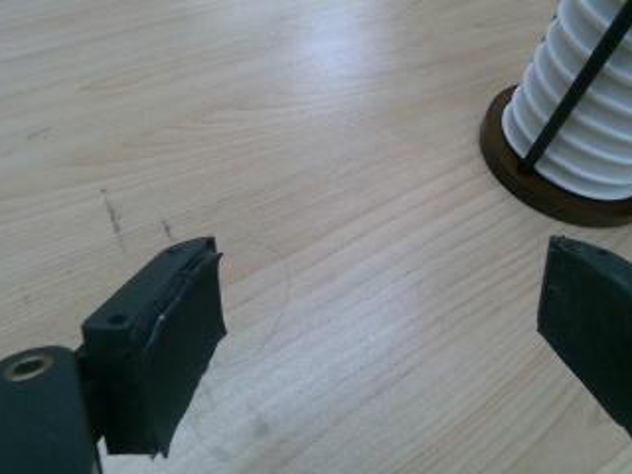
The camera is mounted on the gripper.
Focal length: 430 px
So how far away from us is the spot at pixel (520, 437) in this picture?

About 16.2 cm.

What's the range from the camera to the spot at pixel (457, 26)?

About 31.3 cm.

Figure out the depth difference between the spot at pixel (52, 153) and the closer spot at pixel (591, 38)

The spot at pixel (52, 153) sits 5.9 cm further back.

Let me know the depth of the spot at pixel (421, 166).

23.6 cm.

